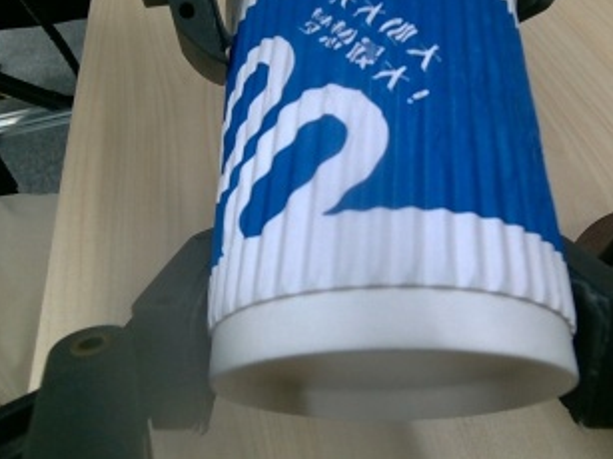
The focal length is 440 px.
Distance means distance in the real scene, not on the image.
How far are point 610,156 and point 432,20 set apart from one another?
0.638ft

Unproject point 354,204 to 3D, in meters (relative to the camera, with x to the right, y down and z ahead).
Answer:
(0.007, -0.003, 0.060)

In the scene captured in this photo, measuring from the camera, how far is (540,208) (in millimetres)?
65

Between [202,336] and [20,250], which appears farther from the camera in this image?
[20,250]

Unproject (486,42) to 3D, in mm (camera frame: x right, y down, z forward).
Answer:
(30, -31, 71)

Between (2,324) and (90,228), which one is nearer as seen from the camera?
(90,228)

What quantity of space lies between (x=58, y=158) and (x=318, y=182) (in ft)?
4.472

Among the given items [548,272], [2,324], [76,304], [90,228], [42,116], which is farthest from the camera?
[42,116]

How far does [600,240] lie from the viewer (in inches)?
6.79

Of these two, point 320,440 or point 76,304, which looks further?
point 76,304

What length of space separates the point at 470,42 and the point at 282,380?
0.213 feet

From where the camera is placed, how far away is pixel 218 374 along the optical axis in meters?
0.066

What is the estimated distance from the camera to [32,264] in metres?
0.299

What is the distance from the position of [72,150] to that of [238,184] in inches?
8.64

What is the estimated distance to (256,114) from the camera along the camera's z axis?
73 millimetres

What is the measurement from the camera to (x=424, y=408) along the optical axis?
8.7 cm

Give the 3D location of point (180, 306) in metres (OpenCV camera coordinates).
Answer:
(-0.021, 0.013, 0.073)

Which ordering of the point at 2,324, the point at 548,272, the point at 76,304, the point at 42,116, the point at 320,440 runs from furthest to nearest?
the point at 42,116, the point at 2,324, the point at 76,304, the point at 320,440, the point at 548,272

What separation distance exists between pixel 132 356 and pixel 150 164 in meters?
0.192

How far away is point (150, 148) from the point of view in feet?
0.806

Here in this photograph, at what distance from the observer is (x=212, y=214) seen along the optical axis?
215 millimetres

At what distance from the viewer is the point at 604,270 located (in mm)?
76

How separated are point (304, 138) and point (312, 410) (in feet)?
0.181
